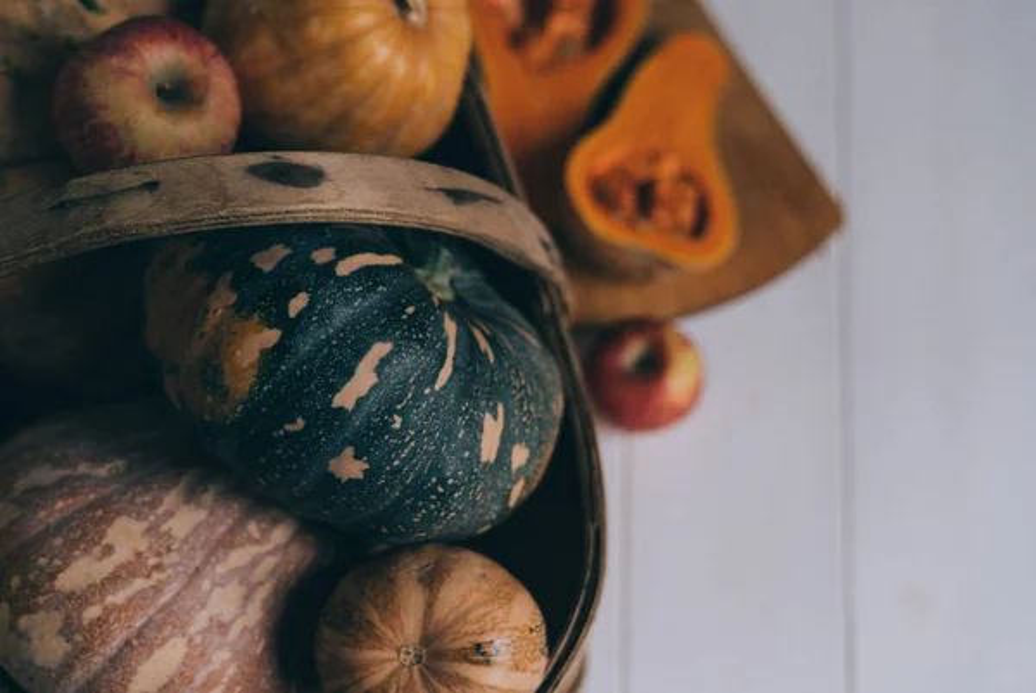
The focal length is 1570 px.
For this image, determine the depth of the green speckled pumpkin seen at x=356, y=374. about 64.4 centimetres
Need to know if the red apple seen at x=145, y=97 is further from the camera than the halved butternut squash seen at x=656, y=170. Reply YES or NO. NO
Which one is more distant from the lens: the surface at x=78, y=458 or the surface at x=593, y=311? the surface at x=593, y=311
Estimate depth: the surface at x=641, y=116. about 90.2 centimetres
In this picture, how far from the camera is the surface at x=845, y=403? about 94.3 centimetres
